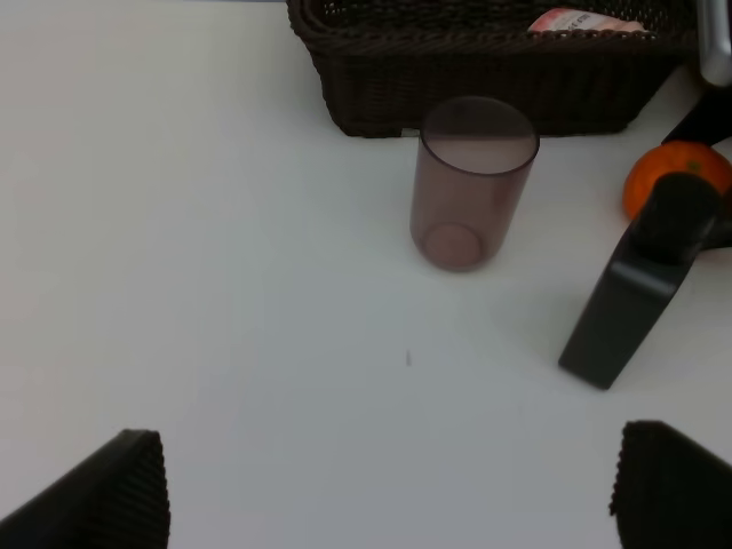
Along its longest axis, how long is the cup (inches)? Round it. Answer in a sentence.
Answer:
I make the cup about 4 inches.
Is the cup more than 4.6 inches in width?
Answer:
No.
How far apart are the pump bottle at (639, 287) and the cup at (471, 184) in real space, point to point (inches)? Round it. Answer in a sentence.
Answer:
The distance is about 4 inches.
